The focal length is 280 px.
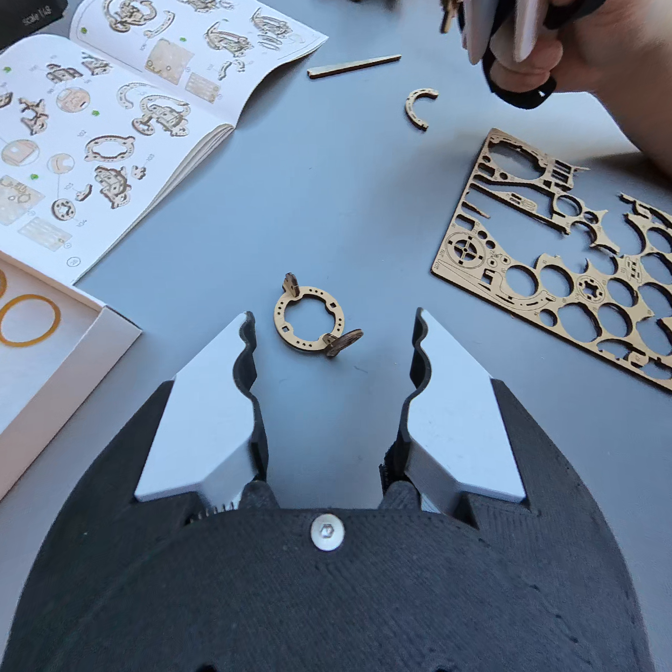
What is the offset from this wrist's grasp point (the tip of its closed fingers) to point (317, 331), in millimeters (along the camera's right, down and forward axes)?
(-10, 12, 12)

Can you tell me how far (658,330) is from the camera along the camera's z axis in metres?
0.20

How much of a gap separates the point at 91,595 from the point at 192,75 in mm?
286

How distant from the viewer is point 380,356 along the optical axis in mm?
166

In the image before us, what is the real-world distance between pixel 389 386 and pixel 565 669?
0.409ft

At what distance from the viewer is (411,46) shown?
0.895 feet

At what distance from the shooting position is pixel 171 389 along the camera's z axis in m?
0.09

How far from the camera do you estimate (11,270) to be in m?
0.15

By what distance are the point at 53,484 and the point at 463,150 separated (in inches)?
13.29

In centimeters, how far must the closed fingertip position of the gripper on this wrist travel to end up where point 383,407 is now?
6.0

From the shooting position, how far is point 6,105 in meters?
0.18

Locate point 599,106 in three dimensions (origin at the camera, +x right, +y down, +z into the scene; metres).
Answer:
(0.268, -0.234, 0.287)

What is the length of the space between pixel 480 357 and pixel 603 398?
0.08m

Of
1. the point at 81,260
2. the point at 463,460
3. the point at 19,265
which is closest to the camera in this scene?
the point at 463,460

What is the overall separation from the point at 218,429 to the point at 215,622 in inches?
1.54

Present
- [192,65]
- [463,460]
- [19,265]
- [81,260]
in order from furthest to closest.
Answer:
[192,65]
[81,260]
[19,265]
[463,460]

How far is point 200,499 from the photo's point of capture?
0.06 meters

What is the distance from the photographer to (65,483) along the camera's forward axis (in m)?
0.12

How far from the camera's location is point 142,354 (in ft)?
0.48

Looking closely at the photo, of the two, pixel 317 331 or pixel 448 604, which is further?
pixel 317 331

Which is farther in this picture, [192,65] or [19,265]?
[192,65]

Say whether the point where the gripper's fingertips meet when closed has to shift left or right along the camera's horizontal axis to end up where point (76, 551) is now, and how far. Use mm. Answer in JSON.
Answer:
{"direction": "left", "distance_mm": 47}

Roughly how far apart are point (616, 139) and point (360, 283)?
0.31 meters

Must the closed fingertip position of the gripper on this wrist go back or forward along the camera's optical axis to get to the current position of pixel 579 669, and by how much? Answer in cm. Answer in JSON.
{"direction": "back", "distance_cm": 11.6}

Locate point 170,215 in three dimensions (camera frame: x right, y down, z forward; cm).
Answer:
(-10.3, -7.5, 17.5)

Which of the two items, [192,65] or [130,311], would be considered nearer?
[130,311]

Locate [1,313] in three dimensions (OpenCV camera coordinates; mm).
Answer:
(-168, -12, 142)
